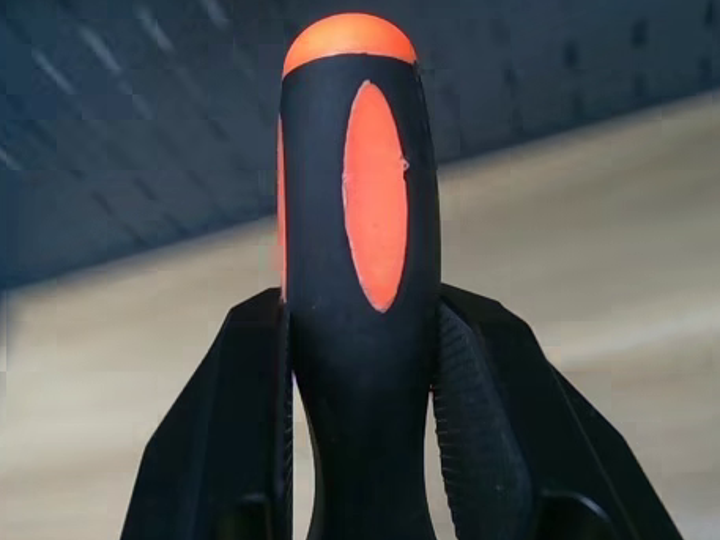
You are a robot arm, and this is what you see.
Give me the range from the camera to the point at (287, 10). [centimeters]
23.6 centimeters.
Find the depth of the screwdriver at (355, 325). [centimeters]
8.5 centimeters.
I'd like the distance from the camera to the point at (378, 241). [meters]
0.086 meters.
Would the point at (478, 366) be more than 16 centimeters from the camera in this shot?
No.
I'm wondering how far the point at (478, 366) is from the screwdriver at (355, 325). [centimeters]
1.8 centimeters.
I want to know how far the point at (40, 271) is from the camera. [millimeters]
374 millimeters.
